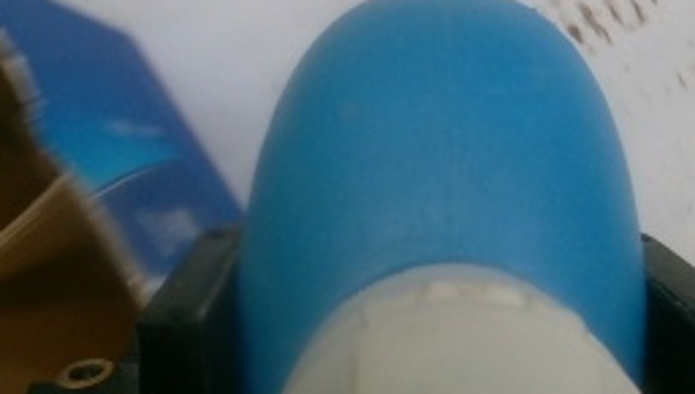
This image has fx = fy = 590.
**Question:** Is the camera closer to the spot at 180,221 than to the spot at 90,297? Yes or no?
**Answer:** yes

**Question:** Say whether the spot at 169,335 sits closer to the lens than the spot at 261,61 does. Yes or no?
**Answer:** yes

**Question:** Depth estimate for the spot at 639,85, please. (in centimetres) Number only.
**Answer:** 33.5

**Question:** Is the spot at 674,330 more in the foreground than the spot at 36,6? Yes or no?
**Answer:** yes

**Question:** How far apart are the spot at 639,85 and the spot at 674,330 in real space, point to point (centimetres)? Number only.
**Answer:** 29.6

